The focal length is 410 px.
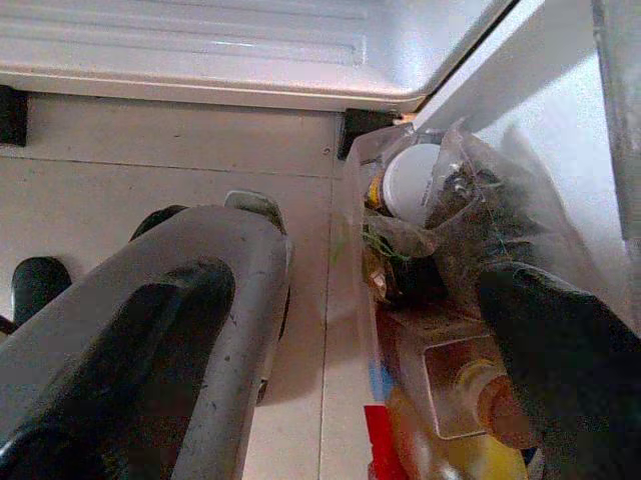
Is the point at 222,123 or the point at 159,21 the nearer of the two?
the point at 159,21

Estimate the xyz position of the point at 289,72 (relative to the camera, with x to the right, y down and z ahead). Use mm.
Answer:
(-33, -184, 459)

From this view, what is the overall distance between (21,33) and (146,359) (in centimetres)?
52.5

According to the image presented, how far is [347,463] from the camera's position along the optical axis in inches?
21.96

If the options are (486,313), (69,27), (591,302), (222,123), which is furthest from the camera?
(222,123)

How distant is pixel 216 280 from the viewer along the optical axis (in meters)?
0.095

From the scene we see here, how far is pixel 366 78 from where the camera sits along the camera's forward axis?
1.525ft

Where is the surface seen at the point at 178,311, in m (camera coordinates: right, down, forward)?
(-0.025, 0.014, 0.072)

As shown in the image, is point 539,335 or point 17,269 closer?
point 539,335

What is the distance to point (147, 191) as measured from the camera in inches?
21.53

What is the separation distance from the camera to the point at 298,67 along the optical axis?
0.457 metres

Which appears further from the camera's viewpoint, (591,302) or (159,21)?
(159,21)

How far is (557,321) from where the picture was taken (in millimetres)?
72

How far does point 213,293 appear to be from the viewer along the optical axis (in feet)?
0.301

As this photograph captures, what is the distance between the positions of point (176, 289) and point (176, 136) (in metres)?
0.515

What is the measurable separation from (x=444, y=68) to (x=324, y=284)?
310 mm

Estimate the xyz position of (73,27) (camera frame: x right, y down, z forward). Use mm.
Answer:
(-262, -222, 435)

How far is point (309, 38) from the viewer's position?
448 millimetres

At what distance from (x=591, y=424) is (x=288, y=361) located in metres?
0.524

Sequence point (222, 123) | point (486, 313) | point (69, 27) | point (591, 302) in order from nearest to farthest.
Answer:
point (591, 302), point (486, 313), point (69, 27), point (222, 123)

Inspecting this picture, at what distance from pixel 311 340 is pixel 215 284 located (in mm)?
490

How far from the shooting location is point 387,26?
44.6cm

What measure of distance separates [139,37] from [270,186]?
0.748 ft
